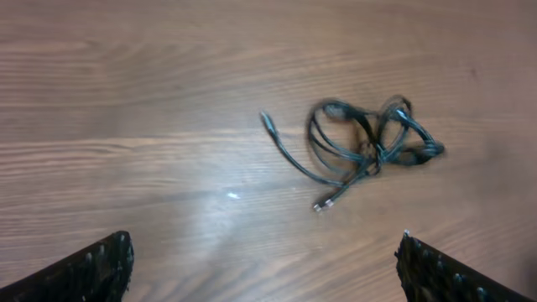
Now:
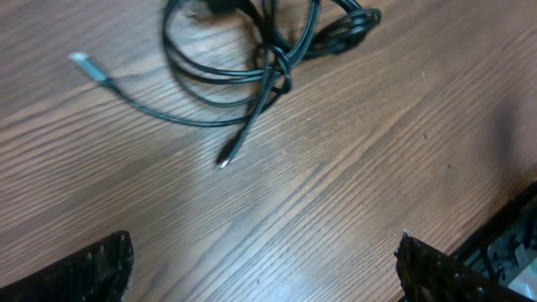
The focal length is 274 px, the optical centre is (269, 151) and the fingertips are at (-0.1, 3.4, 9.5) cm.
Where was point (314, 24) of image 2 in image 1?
[402, 140]
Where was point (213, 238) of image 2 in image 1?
[293, 259]
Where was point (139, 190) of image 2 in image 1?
[261, 201]
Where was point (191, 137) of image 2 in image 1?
[303, 181]
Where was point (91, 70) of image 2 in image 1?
[267, 121]
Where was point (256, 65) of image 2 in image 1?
[358, 152]
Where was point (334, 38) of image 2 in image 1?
[414, 151]
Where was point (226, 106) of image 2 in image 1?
[330, 171]
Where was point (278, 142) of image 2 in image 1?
[357, 209]
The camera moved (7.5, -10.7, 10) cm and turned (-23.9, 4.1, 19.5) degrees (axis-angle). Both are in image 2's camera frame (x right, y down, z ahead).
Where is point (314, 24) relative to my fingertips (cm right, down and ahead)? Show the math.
Match in image 1: (402, 140)
Lens distortion: small
Without the rotation = (402, 140) rotated by (23.9, -4.1, -19.5) degrees = (363, -28)
Parallax in y = -28 - 24 = -52 px
Pixels from centre = -28 - 151 = -179 px
Depth = (focal length * move down - pixels from centre * move ahead) / parallax = (274 * (-10.7) - (-179) * 10) / (-52) = (-2931.8 - (-1790)) / (-52) = -1141.8 / (-52) = 22.0 cm
Right of the camera = (x - centre x) * depth / focal length = (314 - 269) * 22.0 / 274 = 3.6 cm
Down from the camera = (y - centre y) * depth / focal length = (24 - 151) * 22.0 / 274 = -10.2 cm
From the fingertips = (right, down, depth) - fingertips = (3.6, -10.2, 22.0) - (-0.1, 3.4, 9.5) = (3.7, -13.6, 12.5) cm
Is that point where the fingertips would close? no
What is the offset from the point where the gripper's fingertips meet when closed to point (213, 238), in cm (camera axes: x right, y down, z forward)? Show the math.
Match in image 1: (293, 259)
Lens distortion: small
Without the rotation = (293, 259) rotated by (23.9, -4.1, -19.5) degrees = (286, 132)
Parallax in y = 132 - 238 = -106 px
Pixels from centre = 132 - 151 = -19 px
Depth = (focal length * move down - pixels from centre * move ahead) / parallax = (274 * (-10.7) - (-19) * 10) / (-106) = (-2931.8 - (-190)) / (-106) = -2741.8 / (-106) = 25.9 cm
Right of the camera = (x - centre x) * depth / focal length = (213 - 269) * 25.9 / 274 = -5.3 cm
Down from the camera = (y - centre y) * depth / focal length = (238 - 151) * 25.9 / 274 = 8.2 cm
From the fingertips = (right, down, depth) - fingertips = (-5.3, 8.2, 25.9) - (-0.1, 3.4, 9.5) = (-5.2, 4.8, 16.4) cm
Is that point where the fingertips would close? no
